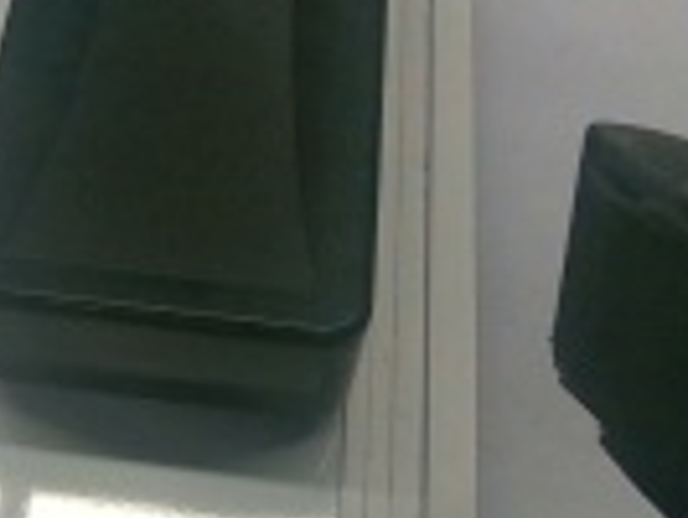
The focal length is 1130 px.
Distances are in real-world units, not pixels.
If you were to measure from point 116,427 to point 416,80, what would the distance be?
0.07 m

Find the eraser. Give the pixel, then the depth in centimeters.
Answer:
[183, 2], 14.9 centimeters

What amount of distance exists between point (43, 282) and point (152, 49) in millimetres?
36

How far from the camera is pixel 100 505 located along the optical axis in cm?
14.9

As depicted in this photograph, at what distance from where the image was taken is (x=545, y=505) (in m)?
0.16

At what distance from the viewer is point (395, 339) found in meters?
0.16

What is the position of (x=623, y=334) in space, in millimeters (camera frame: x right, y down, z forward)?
(22, 6, 98)

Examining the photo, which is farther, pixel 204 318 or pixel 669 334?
pixel 204 318

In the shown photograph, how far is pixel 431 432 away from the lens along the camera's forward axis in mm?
159

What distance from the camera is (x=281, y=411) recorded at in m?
0.15

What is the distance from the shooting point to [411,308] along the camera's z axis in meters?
0.17

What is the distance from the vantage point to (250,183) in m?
0.14

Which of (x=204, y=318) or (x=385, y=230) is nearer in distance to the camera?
(x=204, y=318)

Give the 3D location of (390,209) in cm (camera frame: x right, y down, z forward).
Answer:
(0.6, -0.7, 17.1)

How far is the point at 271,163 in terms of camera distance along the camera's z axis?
139 millimetres

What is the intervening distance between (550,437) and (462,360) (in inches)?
0.64

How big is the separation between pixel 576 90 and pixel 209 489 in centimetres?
9.3

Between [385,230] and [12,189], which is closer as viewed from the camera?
[12,189]
